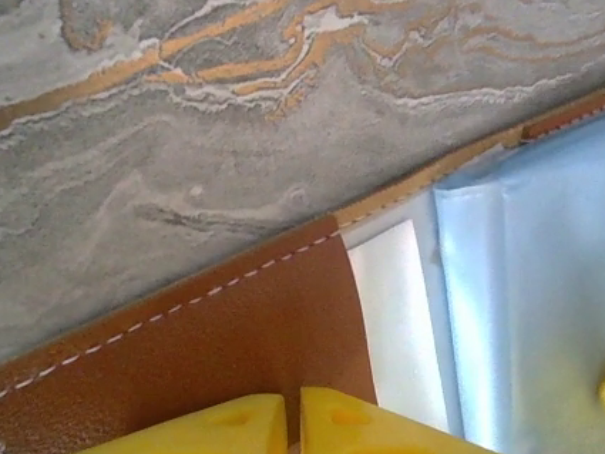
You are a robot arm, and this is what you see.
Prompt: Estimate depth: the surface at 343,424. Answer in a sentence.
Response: The depth is 7.7 cm.

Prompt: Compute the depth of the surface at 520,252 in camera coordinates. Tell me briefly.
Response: 10.8 cm from the camera.

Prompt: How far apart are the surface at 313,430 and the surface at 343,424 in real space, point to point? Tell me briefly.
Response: Close to 0.5 cm.

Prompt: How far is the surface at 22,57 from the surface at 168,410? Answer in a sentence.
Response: The distance is about 5.3 cm.

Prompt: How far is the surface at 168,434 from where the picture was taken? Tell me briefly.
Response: Approximately 7.2 cm.

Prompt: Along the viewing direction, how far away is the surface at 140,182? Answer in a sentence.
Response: The depth is 7.5 cm.

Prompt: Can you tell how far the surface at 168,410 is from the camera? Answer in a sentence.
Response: I'd say 8.4 cm.

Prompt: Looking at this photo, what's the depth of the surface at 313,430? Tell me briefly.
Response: Depth: 7.4 cm.

